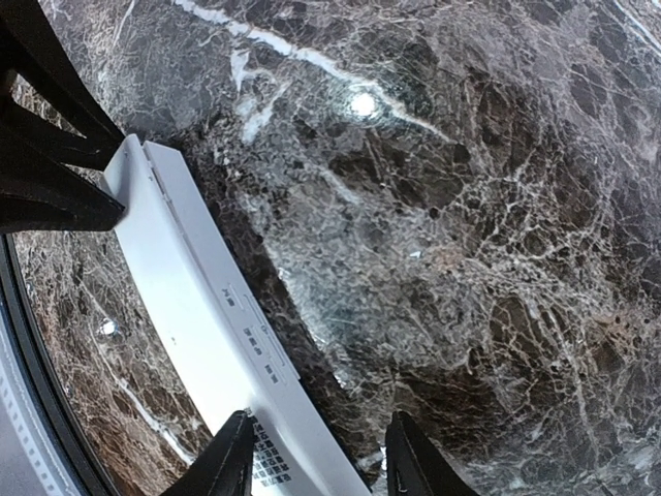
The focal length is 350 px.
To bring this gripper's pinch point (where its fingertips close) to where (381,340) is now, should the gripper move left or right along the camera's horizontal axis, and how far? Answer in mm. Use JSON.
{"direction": "right", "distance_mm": 19}

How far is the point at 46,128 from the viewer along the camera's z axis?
0.104 metres

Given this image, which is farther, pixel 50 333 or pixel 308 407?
pixel 50 333

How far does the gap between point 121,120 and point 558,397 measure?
218mm

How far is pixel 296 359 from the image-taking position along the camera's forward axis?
0.387 feet

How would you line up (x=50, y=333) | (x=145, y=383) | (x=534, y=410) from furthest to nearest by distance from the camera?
(x=50, y=333) > (x=145, y=383) > (x=534, y=410)

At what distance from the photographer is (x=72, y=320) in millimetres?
161

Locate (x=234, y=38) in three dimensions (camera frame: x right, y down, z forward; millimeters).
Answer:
(-36, -89, 129)

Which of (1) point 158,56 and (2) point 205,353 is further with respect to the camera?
(1) point 158,56

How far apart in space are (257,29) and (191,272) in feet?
0.332

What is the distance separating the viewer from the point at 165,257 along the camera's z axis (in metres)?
0.104

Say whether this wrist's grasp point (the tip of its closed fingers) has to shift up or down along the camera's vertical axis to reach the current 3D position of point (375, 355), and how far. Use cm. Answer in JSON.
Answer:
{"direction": "up", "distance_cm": 1.8}

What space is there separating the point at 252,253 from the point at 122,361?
0.092 m

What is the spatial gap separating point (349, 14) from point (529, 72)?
0.068 m

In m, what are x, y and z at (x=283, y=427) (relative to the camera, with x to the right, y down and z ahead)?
(-0.011, 0.051, 0.093)

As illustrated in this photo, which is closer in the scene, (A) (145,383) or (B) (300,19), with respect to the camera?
(B) (300,19)

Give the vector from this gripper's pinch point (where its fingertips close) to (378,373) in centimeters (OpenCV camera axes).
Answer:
(1.8, -1.2, 1.5)

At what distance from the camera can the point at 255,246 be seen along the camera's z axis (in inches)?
4.86

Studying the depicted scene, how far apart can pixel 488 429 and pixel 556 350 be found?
0.034 m

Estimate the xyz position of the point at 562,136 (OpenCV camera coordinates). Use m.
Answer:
(0.077, -0.036, 0.091)

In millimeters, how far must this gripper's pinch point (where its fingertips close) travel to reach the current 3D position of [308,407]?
15

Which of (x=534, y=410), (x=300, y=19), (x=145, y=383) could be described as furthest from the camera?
(x=145, y=383)

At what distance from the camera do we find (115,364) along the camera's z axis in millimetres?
149

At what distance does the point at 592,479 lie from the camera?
3.23 inches

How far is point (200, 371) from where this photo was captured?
0.100 meters

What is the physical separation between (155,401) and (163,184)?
9.9 cm

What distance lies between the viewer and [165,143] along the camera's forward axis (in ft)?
0.456
